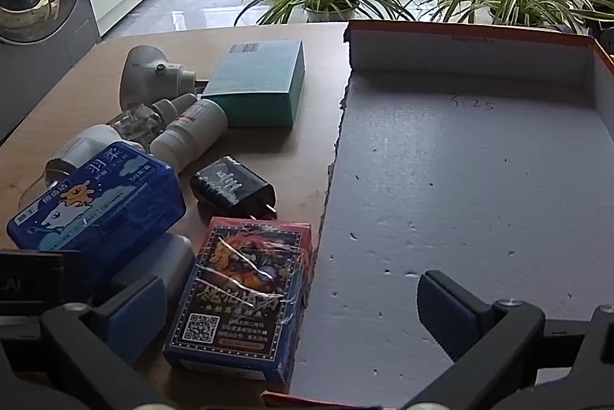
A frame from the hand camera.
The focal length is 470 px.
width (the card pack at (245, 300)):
6.2 centimetres.
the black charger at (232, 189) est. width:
5.5 centimetres.
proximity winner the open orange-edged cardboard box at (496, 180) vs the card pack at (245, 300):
The card pack.
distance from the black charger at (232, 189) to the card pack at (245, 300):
8.1 centimetres.
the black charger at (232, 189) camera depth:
28.4 centimetres.
